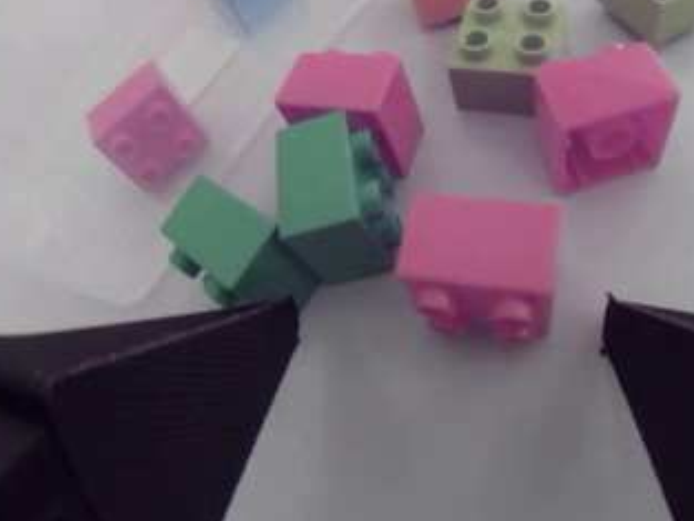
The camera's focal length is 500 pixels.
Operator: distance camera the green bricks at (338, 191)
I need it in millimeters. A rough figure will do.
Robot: 112 mm
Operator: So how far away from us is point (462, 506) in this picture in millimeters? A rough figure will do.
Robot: 106 mm
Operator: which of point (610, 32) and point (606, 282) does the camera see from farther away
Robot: Point (610, 32)
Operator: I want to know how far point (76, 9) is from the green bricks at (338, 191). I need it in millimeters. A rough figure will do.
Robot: 302 mm
